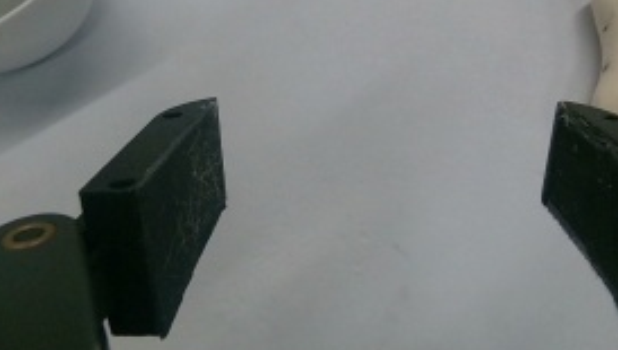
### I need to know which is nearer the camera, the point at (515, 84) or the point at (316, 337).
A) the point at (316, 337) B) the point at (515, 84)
A

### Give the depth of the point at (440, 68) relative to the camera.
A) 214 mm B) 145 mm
A

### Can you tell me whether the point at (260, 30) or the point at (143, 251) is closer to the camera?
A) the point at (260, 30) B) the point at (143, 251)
B

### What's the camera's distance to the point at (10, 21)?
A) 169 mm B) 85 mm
A

